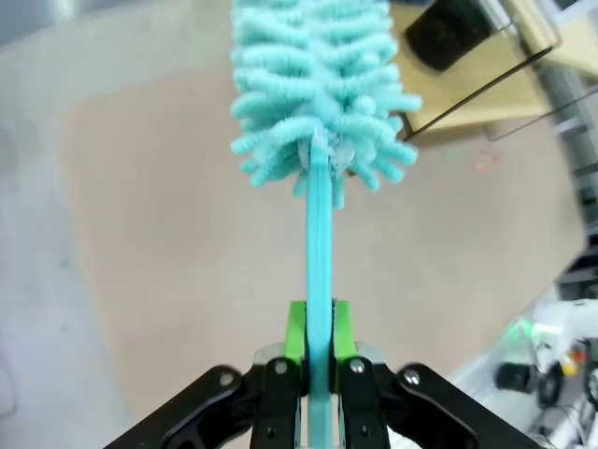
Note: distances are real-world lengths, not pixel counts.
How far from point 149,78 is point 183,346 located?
390 mm

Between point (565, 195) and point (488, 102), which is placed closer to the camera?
point (488, 102)

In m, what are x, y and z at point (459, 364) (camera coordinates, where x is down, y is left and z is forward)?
(0.245, -0.289, 0.537)

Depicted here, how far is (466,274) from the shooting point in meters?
0.574

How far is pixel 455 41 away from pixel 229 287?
0.428m

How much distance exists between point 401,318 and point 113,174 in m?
0.475

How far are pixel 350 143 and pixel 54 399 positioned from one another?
1.718ft

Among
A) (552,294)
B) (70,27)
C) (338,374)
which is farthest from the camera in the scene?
(552,294)

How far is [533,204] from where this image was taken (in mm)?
693

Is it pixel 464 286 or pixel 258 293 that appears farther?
pixel 464 286

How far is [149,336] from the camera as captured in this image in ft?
1.268

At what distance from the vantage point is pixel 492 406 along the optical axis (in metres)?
0.728

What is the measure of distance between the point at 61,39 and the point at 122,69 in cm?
15.2

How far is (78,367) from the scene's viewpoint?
0.374 m

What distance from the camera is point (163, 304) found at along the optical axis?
0.400 m

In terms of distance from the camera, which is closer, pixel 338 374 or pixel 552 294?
pixel 338 374

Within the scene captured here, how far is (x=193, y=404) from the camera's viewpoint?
0.297 feet

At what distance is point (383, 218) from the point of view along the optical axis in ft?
1.737

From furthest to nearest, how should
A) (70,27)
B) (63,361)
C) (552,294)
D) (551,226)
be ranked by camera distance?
(552,294) → (551,226) → (70,27) → (63,361)

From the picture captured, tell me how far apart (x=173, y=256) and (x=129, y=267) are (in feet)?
0.197

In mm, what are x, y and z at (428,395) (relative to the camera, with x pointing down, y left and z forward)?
(50, -39, 89)

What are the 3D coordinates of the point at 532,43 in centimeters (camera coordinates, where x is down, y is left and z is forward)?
(-15.5, -19.3, 20.4)

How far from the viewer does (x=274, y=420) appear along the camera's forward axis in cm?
8.6
